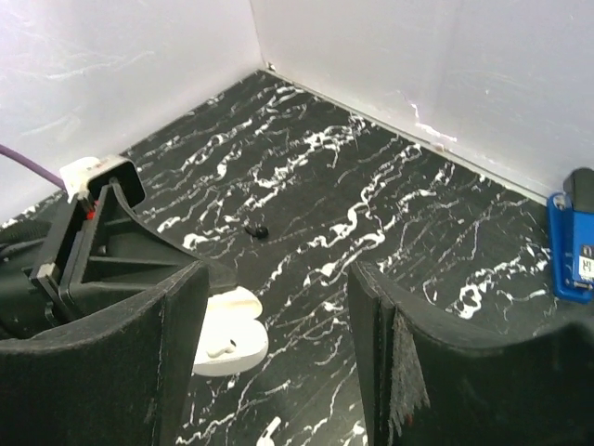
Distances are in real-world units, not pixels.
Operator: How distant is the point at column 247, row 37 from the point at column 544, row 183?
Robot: about 23.0 in
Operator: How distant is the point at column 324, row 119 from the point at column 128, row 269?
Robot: about 19.1 in
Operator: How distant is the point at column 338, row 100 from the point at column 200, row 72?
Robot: about 10.6 in
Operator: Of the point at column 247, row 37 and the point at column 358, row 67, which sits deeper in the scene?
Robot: the point at column 247, row 37
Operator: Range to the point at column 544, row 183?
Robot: about 18.7 in
